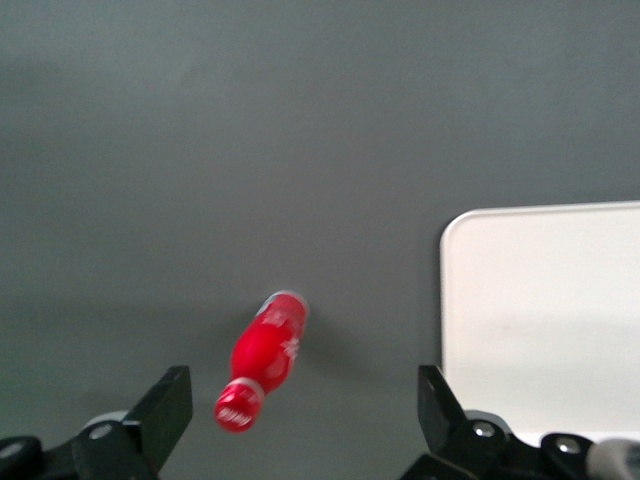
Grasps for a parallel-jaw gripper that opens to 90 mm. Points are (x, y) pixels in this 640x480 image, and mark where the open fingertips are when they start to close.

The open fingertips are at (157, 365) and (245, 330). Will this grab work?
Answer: No

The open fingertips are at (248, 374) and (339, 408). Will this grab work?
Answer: No

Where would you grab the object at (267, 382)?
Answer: [[204, 369], [294, 387]]

